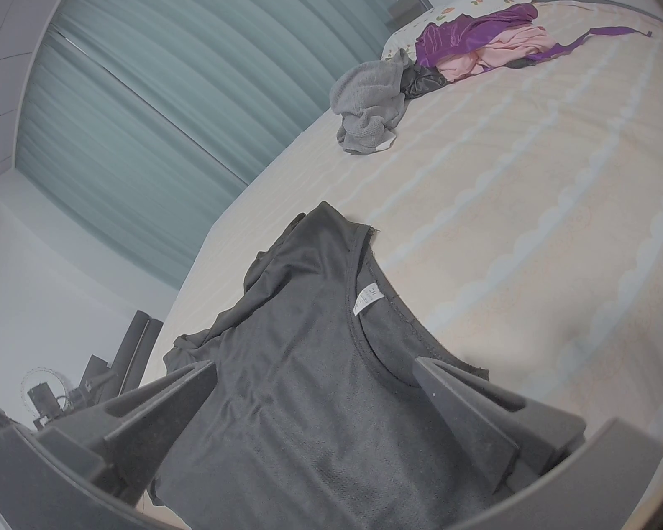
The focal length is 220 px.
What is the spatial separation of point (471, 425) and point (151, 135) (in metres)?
2.005

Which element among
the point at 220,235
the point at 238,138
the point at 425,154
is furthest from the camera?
the point at 238,138

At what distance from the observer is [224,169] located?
56.21 inches

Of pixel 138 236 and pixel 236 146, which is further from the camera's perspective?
pixel 138 236

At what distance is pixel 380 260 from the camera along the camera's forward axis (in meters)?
0.219

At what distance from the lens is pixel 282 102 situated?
119.2 centimetres

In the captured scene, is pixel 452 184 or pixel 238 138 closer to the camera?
pixel 452 184

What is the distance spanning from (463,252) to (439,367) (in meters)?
0.115

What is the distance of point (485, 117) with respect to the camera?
0.215m

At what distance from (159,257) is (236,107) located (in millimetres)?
1718

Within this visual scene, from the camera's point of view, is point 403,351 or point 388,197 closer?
point 403,351

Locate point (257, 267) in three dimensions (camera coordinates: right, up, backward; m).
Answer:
(-0.125, -0.005, -0.355)

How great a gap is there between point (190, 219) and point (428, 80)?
1.971 metres

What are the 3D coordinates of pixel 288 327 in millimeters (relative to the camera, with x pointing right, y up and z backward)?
(-49, -74, -246)

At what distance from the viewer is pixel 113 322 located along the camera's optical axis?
148.4 centimetres

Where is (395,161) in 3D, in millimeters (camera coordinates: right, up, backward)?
(97, 151, -297)

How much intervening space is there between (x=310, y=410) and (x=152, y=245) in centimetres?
243.2

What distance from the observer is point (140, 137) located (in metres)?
1.099

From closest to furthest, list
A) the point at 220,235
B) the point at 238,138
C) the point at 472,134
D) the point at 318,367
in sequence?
the point at 318,367, the point at 472,134, the point at 220,235, the point at 238,138

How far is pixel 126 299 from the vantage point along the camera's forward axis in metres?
1.662

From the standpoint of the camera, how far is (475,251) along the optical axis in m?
0.157

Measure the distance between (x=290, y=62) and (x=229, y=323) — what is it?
1.542 meters

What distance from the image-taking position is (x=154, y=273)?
2.010 m
